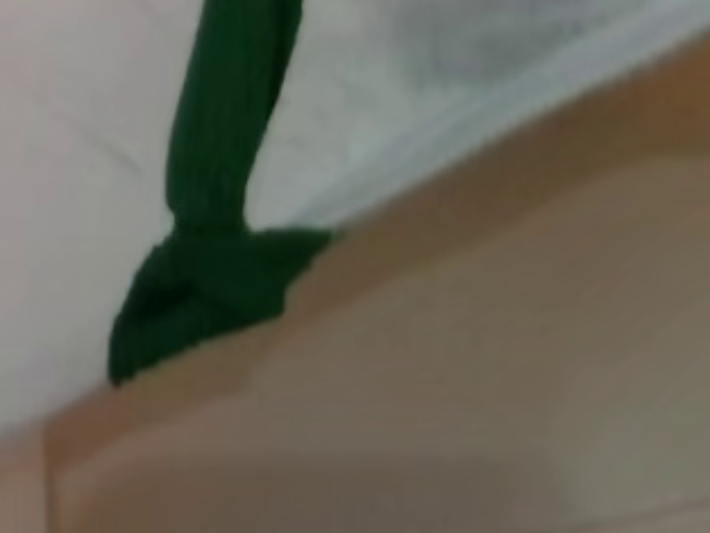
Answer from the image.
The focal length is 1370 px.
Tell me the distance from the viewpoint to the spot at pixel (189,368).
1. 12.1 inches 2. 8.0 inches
1
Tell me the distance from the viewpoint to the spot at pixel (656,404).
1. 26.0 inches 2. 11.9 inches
2
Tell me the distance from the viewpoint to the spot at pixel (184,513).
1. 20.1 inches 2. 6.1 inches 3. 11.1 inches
3
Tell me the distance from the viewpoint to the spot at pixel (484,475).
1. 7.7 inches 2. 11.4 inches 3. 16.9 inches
2
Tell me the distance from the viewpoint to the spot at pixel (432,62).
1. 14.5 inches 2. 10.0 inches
1
